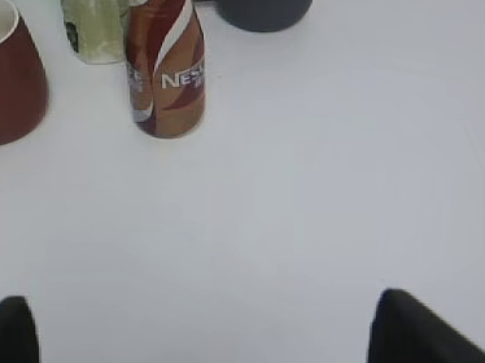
- remaining gripper advance to the bottle at x=166, y=49: 32.2cm
- the bottle at x=166, y=49 left/right of gripper: Left
